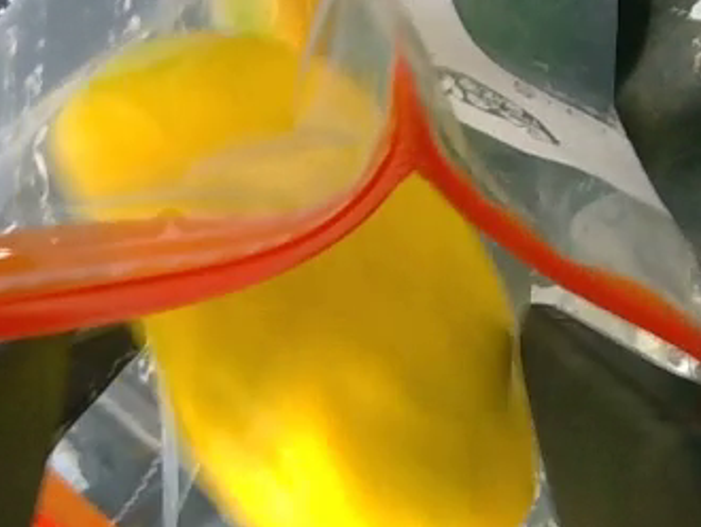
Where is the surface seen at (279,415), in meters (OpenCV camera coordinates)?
(-0.012, 0.025, 0.140)

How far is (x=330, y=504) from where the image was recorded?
0.461 feet

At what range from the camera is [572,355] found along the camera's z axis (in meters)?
0.12

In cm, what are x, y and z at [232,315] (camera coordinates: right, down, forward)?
(-2.0, 0.9, 14.0)

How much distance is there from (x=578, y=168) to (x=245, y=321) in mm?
168

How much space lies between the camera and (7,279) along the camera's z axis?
11.0 cm

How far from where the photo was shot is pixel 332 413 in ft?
0.45

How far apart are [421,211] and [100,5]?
37.3 centimetres

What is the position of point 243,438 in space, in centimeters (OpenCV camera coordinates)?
(-1.8, 3.0, 14.3)

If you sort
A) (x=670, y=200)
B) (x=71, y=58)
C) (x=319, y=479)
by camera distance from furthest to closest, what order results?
(x=71, y=58) → (x=670, y=200) → (x=319, y=479)

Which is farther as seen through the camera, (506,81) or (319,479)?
(506,81)

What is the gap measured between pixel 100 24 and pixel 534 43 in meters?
0.28

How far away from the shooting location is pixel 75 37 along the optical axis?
48.6 cm

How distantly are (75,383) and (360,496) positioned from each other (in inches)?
2.33

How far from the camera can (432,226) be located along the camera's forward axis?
0.15 meters

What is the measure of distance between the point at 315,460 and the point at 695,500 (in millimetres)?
66

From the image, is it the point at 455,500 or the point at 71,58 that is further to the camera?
the point at 71,58

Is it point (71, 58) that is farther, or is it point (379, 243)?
point (71, 58)

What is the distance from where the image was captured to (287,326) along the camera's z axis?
0.14 metres

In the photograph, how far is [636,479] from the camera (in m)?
0.10

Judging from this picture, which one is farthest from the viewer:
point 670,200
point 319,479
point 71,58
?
point 71,58

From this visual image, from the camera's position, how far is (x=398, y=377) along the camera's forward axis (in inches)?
5.50
